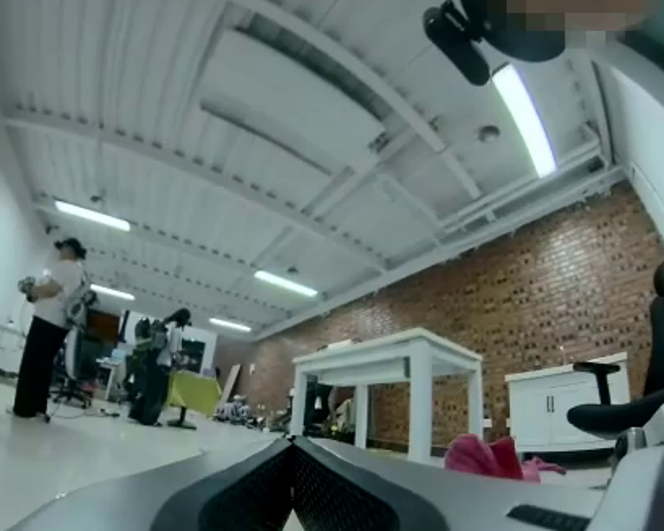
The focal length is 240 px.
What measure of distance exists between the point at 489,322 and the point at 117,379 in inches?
247.52

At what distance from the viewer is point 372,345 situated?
3.010 ft

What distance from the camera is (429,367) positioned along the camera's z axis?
76.1cm

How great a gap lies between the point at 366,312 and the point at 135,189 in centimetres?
396.9

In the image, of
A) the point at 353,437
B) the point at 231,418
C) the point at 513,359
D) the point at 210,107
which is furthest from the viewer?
the point at 231,418

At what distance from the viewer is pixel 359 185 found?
297.7 centimetres

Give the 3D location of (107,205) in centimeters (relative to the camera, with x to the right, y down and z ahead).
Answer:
(-331.8, -111.0, 286.8)

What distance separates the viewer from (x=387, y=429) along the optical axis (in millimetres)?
2829

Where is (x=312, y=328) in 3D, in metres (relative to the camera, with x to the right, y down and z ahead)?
(-0.389, 1.324, 5.041)

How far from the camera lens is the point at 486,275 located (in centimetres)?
283.6

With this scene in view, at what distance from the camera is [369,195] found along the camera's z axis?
122.10 inches

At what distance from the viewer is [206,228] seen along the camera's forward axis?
353.8 centimetres

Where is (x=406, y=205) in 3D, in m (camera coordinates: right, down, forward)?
(0.854, -0.696, 2.873)

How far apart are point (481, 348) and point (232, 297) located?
200.86 inches

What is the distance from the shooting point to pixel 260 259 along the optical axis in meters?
4.204

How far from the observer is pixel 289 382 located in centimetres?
484.6

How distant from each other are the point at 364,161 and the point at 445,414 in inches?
110.44

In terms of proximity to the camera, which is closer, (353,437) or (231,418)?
(353,437)

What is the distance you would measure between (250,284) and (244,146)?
10.412 ft

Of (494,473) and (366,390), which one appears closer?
(494,473)

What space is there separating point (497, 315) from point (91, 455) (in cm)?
372.8

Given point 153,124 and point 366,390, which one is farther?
point 153,124

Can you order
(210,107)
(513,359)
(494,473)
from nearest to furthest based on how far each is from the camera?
(494,473) → (210,107) → (513,359)
